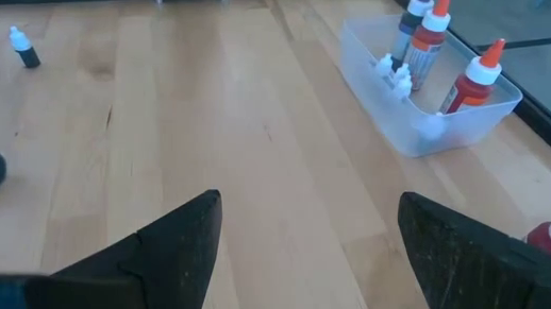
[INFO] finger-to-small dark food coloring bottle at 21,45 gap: 44.9 cm
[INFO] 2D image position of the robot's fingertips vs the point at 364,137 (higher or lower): lower
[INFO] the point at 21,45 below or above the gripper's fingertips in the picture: above
